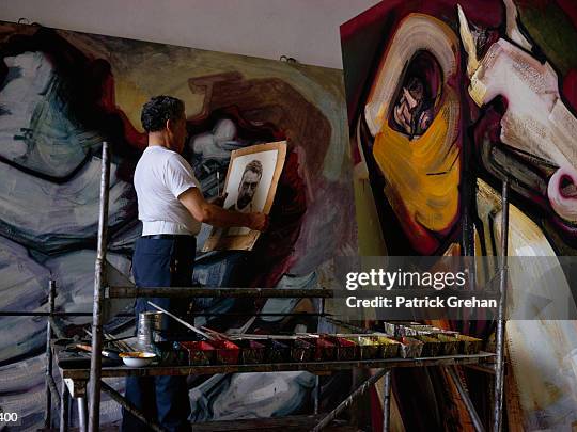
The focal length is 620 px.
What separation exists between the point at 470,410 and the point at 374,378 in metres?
0.41

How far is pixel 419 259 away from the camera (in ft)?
11.2

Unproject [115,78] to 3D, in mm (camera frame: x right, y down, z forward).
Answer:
(-992, -793, 3551)

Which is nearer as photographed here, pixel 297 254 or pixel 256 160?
pixel 256 160

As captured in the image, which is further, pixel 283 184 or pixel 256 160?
pixel 283 184

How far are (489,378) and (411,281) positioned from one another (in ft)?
2.48

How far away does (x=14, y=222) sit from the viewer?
3.31m

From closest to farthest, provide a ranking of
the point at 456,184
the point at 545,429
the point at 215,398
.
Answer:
the point at 545,429
the point at 456,184
the point at 215,398

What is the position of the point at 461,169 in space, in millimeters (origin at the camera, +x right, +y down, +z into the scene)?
(833, -227, 3019)

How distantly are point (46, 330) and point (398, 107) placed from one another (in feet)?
7.66

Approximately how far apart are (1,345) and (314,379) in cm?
189

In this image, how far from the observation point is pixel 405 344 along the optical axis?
7.50 ft

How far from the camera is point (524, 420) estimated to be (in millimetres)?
2575

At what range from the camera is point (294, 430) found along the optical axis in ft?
9.70

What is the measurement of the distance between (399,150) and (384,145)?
0.19 meters

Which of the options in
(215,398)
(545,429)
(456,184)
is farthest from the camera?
(215,398)

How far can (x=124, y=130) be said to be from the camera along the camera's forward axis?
3558mm

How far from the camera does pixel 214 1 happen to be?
382 centimetres

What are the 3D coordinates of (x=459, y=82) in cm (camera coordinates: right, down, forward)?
(84, -65, 305)

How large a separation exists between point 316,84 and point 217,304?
1.57m

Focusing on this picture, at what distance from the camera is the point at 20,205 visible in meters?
3.33

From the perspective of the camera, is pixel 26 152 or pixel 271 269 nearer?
pixel 26 152

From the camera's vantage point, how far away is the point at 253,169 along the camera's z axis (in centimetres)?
330
